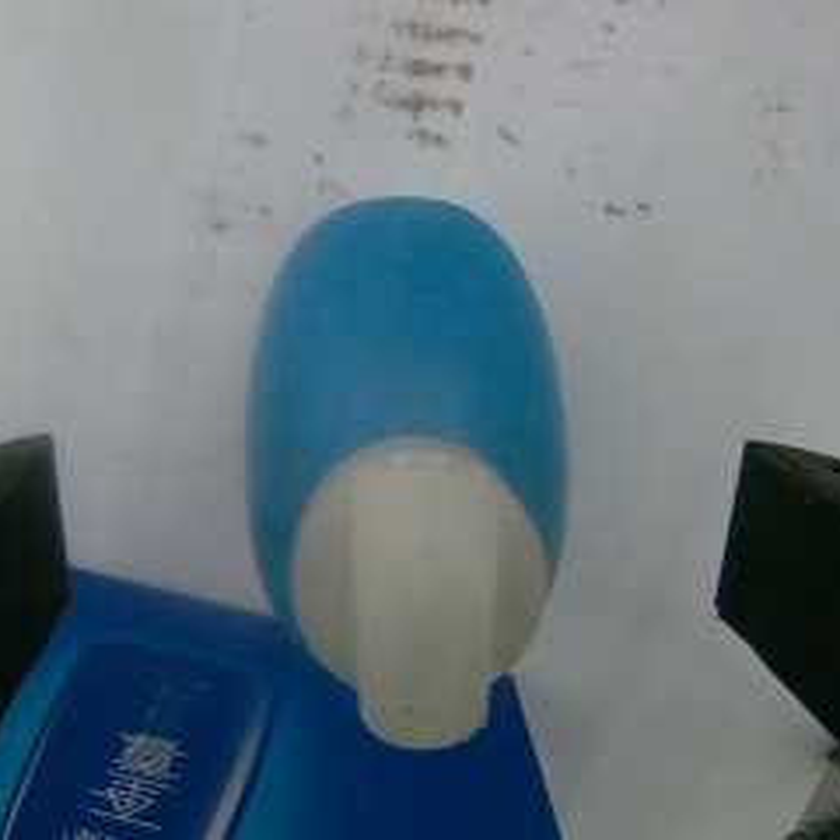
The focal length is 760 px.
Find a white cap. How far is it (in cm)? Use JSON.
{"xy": [421, 582], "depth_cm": 9.0}
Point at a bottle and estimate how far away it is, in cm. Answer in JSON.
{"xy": [404, 393], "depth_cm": 10.7}
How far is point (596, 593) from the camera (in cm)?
29.9
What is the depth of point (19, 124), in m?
0.267
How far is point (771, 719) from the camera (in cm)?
31.0
